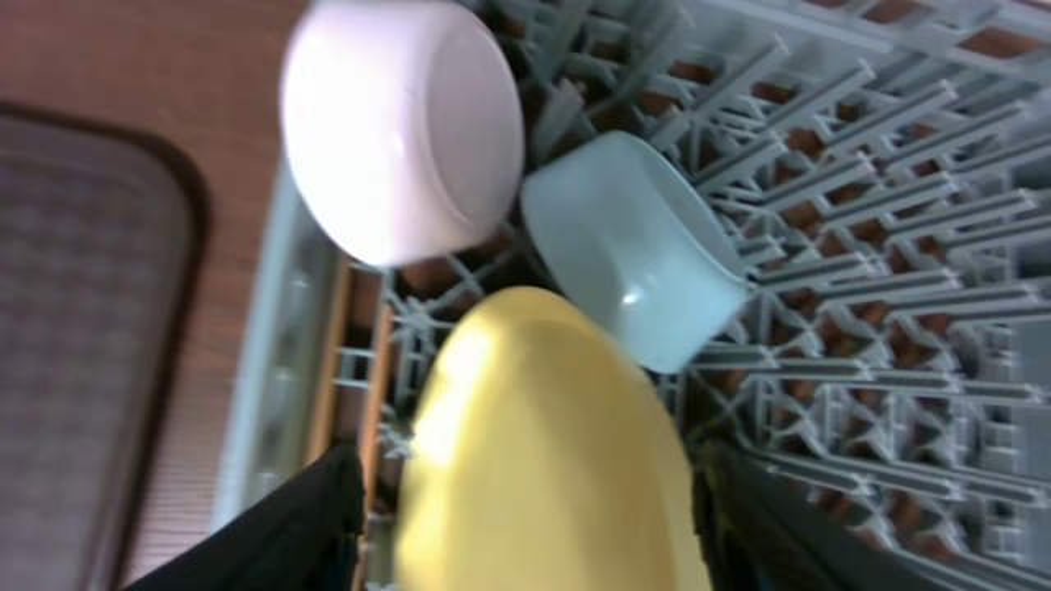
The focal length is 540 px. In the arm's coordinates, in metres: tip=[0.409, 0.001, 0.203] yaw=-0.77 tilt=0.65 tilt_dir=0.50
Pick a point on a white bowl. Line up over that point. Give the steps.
White bowl: at (399, 96)
Going straight down, the gripper lands at: (448, 432)
Offset right in the image ≈ -0.026 m
Offset up in the image ≈ 0.121 m
Image right, in the arm's axes = (cos(yaw), sin(yaw)) = (cos(-0.77), sin(-0.77)) = (0.718, -0.696)
Image up, in the arm's axes = (-sin(yaw), cos(yaw)) = (0.696, 0.718)
Move = offset right * image right + offset up * image up = -0.026 * (0.718, -0.696) + 0.121 * (0.696, 0.718) = (0.066, 0.105) m
New position = tip + move = (0.409, 0.001) + (0.066, 0.105) = (0.475, 0.106) m
Distance to move = sqrt(0.066^2 + 0.105^2) = 0.124 m
Lined up before moving (within 0.02 m)? 0.124 >= 0.02, so no
